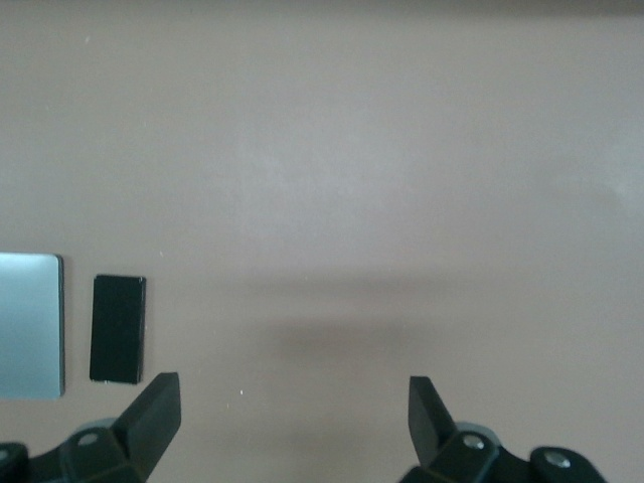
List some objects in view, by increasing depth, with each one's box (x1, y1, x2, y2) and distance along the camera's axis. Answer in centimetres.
- silver laptop: [0, 253, 64, 398]; 55.3 cm
- black smartphone: [90, 275, 146, 384]; 56.0 cm

